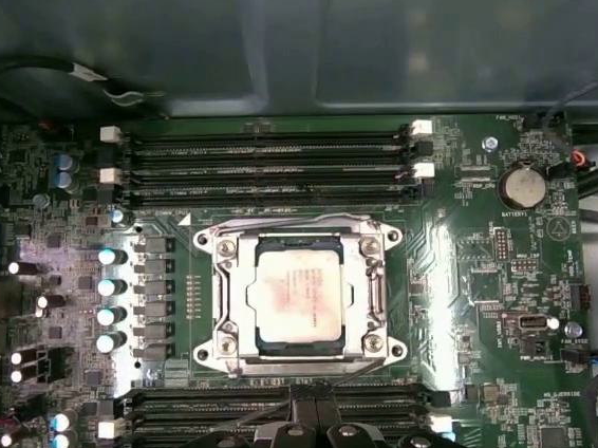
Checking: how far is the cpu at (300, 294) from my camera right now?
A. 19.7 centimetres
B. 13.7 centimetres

A.

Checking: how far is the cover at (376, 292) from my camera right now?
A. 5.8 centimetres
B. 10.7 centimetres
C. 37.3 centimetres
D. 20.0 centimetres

D.

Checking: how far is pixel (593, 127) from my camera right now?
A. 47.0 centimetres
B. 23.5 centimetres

B.

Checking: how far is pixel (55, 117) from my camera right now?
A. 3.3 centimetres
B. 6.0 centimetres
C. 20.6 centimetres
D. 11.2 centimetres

C.

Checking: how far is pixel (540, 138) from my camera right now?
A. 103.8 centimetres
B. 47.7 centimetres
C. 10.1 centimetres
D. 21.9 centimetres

D.

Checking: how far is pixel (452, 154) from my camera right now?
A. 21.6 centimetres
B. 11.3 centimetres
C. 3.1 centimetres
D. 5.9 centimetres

A.

